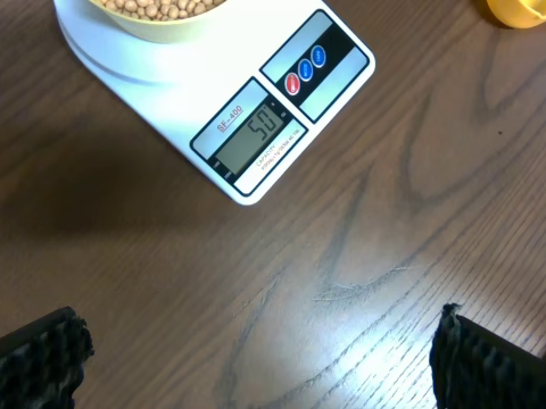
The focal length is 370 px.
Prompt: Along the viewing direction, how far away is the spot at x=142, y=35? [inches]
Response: 8.8 in

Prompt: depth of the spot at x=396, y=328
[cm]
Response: 27.8 cm

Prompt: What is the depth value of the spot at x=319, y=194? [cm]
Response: 28.1 cm

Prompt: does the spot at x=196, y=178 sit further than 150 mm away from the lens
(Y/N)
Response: Y

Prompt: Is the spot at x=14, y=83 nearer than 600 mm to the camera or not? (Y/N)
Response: Y

